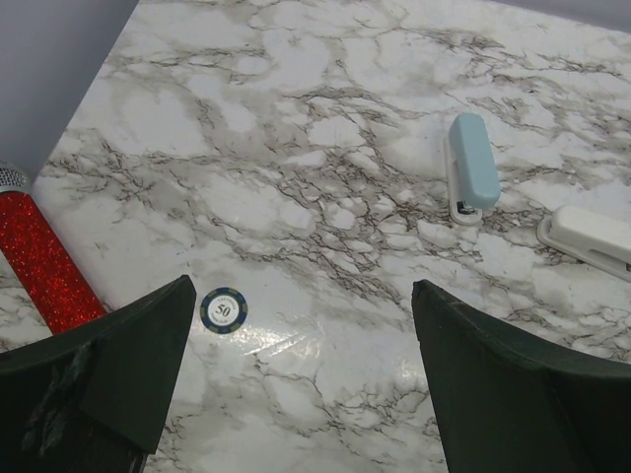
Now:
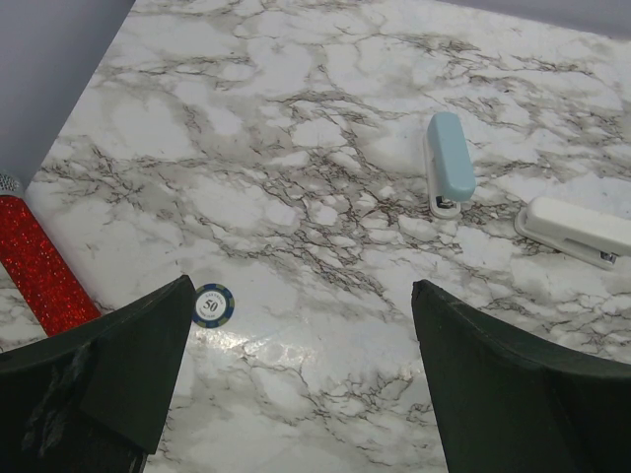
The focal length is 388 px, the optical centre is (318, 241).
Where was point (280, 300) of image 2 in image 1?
[294, 306]
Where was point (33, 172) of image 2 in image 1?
[40, 167]
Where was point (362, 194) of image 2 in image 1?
[380, 197]
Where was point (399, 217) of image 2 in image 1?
[418, 222]
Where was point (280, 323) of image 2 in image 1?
[294, 330]
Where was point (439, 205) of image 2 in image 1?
[459, 210]
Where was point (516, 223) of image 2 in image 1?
[538, 231]
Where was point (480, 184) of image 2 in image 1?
[502, 190]
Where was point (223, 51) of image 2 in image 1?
[237, 43]
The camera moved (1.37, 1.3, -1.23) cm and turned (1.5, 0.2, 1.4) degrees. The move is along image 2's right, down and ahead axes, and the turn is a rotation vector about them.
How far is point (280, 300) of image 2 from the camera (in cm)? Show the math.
Match in image 1: (294, 306)
Lens distortion: small
Without the rotation = (294, 306) rotated by (-1.5, -0.2, -1.4) degrees = (294, 317)
Disparity in y = 317 - 300 = 17 px
Pixels from centre = 317 - 241 = 76 px
Depth = (focal length * move down - pixels from centre * move ahead) / disparity = (388 * 1.3 - 76 * (-1.23)) / 17 = (504.4 - (-93.48)) / 17 = 597.88 / 17 = 35.2 cm
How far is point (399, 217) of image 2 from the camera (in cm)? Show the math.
Match in image 1: (418, 222)
Lens distortion: small
Without the rotation = (418, 222) rotated by (-1.5, -0.2, -1.4) degrees = (416, 230)
Disparity in x = 416 - 399 = 17 px
Pixels from centre = 416 - 318 = 98 px
Depth = (focal length * move right - pixels from centre * move ahead) / disparity = (388 * 1.37 - 98 * (-1.23)) / 17 = (531.56 - (-120.54)) / 17 = 652.1 / 17 = 38.4 cm
